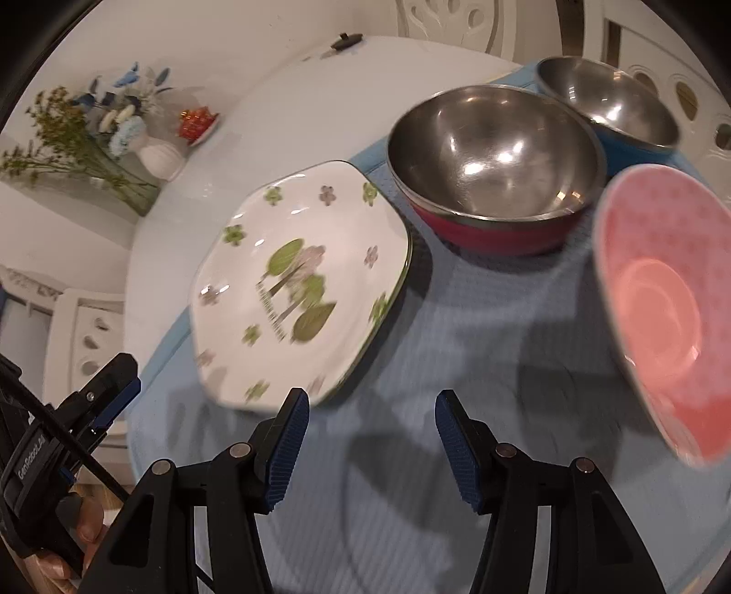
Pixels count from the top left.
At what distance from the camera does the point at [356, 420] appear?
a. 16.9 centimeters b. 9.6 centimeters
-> a.
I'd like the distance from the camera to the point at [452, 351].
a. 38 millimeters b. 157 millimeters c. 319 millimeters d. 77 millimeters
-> b.
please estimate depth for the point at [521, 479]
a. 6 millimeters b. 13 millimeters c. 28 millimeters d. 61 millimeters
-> d.
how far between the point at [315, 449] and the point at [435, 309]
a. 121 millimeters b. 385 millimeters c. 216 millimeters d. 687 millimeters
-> a.
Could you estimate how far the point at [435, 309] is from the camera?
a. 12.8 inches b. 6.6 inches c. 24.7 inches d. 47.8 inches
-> b.
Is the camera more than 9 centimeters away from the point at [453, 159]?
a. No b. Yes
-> b.
